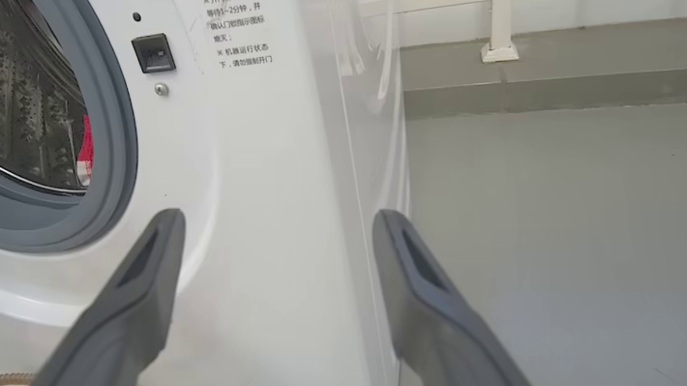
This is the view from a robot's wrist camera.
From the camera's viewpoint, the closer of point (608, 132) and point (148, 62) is point (148, 62).
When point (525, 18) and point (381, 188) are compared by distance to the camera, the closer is point (381, 188).
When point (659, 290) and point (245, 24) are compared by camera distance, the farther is point (659, 290).
